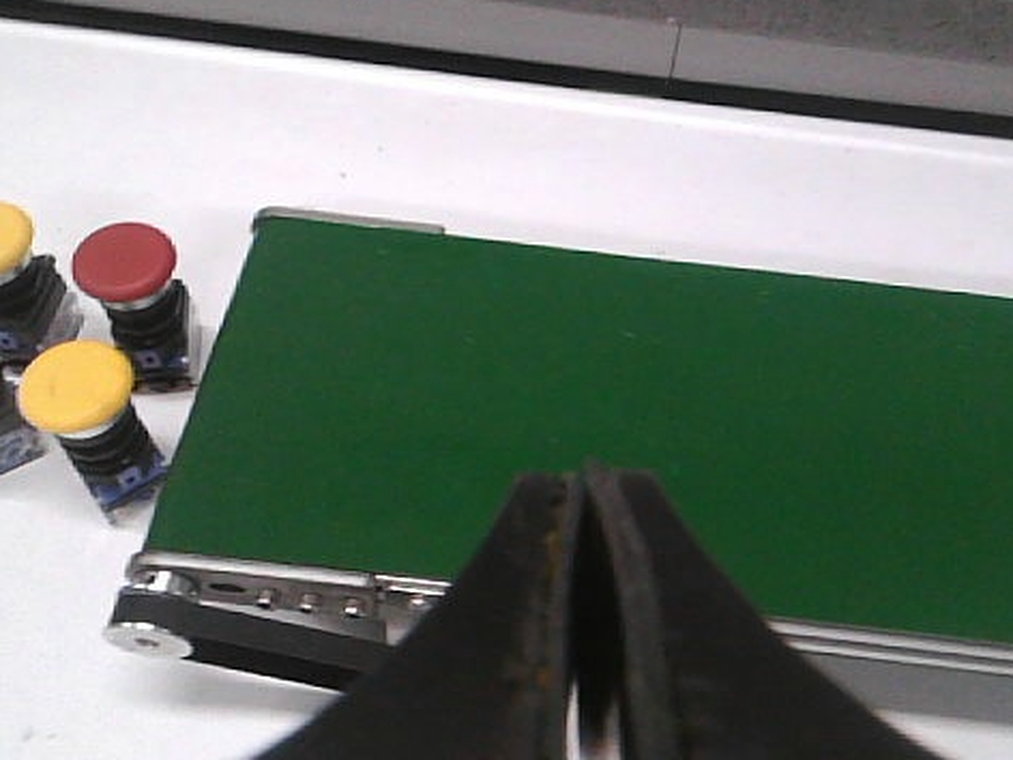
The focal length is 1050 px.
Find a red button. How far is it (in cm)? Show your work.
Location: (123, 260)
Edge pixels: (74, 262), (174, 262)
Size in pixels = 174 - 74 = 100 px
Real size: about 3.7 cm
Depth = focal length * real size / size in pixels = 1050 * 3.7 / 100 = 38.9 cm
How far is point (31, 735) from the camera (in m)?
0.369
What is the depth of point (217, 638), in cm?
33.3
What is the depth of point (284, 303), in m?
0.407
